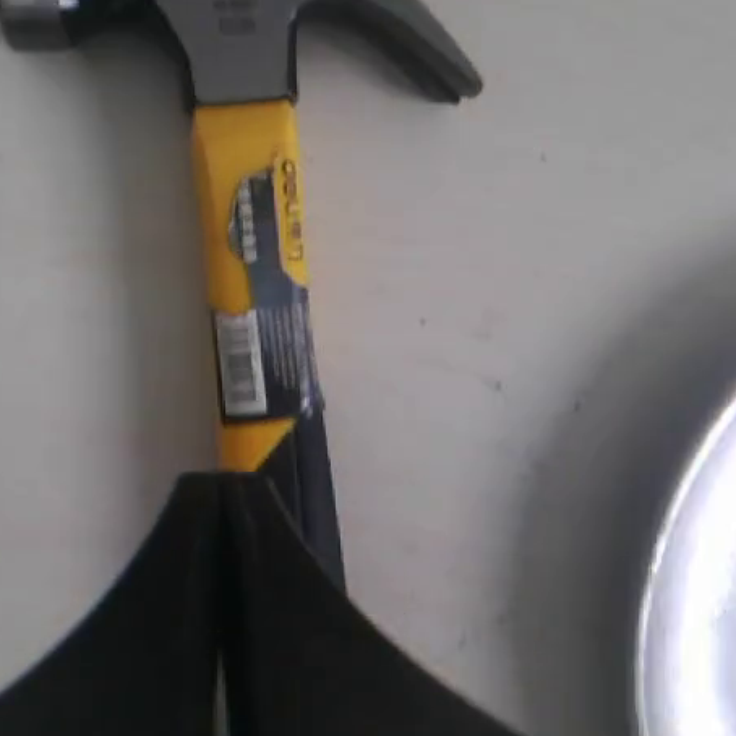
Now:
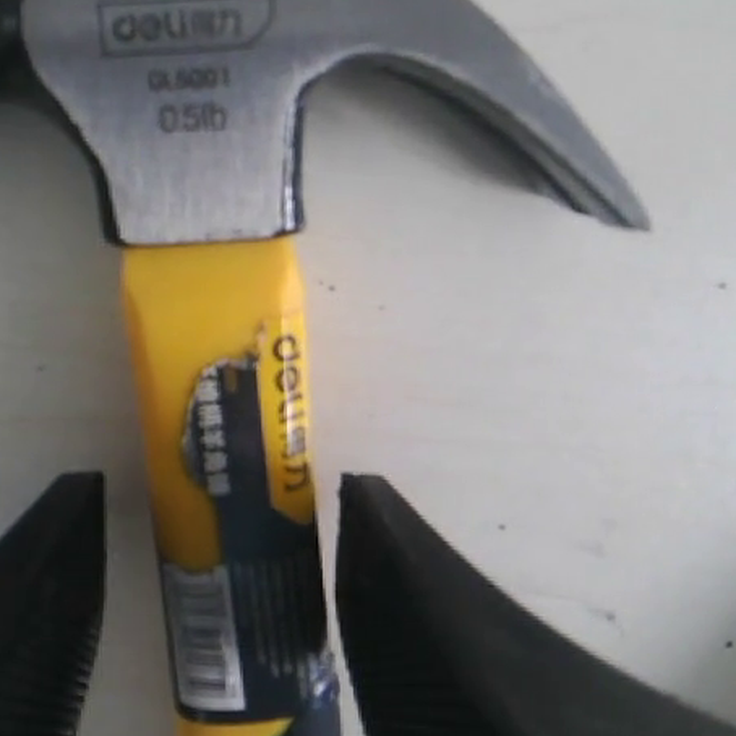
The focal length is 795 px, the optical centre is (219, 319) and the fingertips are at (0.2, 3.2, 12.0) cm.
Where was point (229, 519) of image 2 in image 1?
[256, 278]
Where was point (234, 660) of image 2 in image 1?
[260, 375]
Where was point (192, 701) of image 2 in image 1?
[234, 409]
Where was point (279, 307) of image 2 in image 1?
[284, 141]
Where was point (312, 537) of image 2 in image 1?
[306, 296]
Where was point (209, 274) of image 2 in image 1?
[245, 121]
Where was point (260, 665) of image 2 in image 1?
[276, 379]
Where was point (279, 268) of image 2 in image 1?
[284, 116]
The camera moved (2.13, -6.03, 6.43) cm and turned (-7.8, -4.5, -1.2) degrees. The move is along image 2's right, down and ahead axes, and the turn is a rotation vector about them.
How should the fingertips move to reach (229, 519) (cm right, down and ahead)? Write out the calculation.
In image 1: (256, 278)
Lens distortion: small
Corrected for the turn = (256, 278) rotated by (7.8, 4.5, 1.2) degrees = (322, 169)
Shift in y = 169 - 519 = -350 px
Pixels from centre = 169 - 319 = -150 px
Depth = (focal length * move down - pixels from centre * move ahead) / shift = (795 * (-6.03) - (-150) * 6.43) / (-350) = (-4793.85 - (-964.5)) / (-350) = -3829.35 / (-350) = 10.9 cm
Right of the camera = (x - centre x) * depth / focal length = (229 - 219) * 10.9 / 795 = 0.1 cm
Down from the camera = (y - centre y) * depth / focal length = (519 - 319) * 10.9 / 795 = 2.7 cm
Offset = (right, down, depth) - fingertips = (0.1, 2.7, 10.9) - (0.2, 3.2, 12.0) = (-0.1, -0.5, -1.1) cm
Is that point where the fingertips would close? yes
